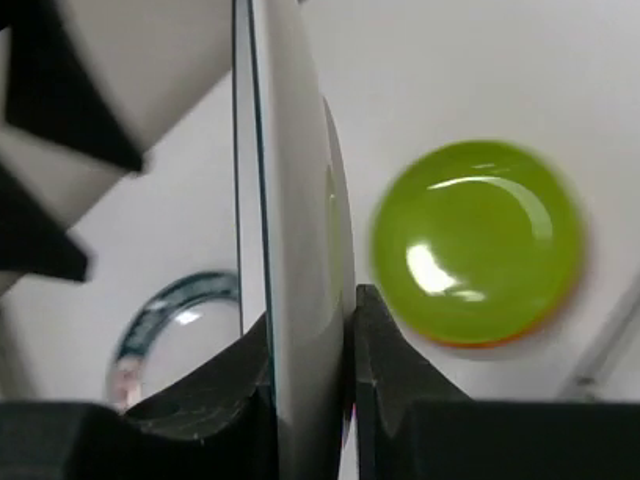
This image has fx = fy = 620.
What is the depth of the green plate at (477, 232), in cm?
46.8
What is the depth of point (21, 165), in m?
0.581
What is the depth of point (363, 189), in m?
0.519
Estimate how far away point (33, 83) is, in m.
0.299
